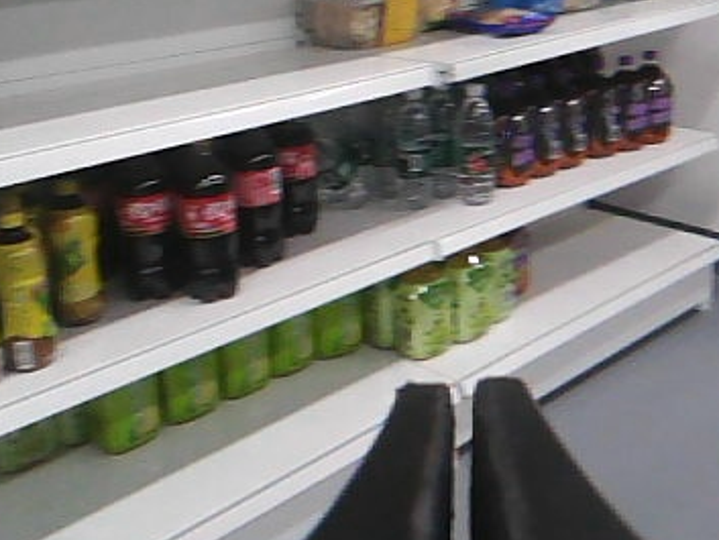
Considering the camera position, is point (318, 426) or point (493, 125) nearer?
point (318, 426)

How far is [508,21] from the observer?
1.846 meters

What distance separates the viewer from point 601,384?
6.639 feet

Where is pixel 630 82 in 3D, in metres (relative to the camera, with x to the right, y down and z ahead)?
(0.568, -0.395, 2.065)

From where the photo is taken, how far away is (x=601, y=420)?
1899 millimetres

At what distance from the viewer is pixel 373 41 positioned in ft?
5.735

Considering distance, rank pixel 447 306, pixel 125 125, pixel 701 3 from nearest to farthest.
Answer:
pixel 125 125, pixel 447 306, pixel 701 3

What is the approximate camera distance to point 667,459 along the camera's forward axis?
1.776m

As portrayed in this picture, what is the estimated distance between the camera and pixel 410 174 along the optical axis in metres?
1.827

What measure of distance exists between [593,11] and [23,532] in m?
1.450

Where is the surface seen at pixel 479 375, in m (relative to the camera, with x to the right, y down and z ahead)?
(0.209, 0.186, 1.765)

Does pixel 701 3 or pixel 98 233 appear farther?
pixel 701 3

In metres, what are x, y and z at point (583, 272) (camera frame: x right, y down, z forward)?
(0.483, 0.006, 2.156)

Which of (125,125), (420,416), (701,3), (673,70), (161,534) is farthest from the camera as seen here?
(673,70)

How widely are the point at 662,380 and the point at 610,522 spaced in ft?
6.695

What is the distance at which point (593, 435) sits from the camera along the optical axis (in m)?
1.858

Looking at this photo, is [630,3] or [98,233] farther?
[630,3]

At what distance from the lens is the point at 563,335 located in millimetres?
1913

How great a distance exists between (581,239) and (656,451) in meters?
0.663

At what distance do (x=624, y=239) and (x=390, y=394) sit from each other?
34.32 inches

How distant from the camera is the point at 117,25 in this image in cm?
153.2

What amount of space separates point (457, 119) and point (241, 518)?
0.781 meters

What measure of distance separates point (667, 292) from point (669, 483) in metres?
0.573
